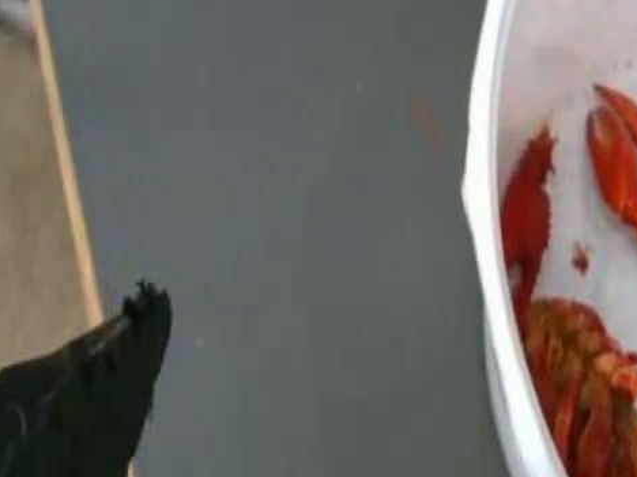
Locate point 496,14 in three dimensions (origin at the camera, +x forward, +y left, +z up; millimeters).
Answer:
(156, -42, 40)

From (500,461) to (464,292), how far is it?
0.05m

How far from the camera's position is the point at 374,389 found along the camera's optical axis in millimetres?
222

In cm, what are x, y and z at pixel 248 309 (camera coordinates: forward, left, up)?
(23.4, 2.4, -1.9)

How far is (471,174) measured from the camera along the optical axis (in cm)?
14.3

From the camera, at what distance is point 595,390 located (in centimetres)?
18.6

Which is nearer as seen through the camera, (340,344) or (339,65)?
(340,344)

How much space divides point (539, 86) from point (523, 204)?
1.27 inches

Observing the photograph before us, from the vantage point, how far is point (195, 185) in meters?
0.25

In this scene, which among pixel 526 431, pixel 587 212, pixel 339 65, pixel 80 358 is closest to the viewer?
pixel 80 358

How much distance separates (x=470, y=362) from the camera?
22.4cm

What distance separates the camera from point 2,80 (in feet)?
3.82

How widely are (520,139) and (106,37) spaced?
161 mm

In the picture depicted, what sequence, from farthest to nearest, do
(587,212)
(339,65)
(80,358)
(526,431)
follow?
(339,65) > (587,212) > (526,431) > (80,358)

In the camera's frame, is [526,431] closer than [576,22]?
Yes

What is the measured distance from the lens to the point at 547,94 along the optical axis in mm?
237

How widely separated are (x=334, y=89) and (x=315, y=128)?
0.050ft

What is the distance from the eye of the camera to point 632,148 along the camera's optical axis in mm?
229

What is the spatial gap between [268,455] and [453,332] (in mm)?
71

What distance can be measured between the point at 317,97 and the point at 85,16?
95mm

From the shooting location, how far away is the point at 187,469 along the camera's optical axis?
0.710 feet

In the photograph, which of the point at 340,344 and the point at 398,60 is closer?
the point at 340,344

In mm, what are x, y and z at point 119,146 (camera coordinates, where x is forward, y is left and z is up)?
(256, 73, 25)
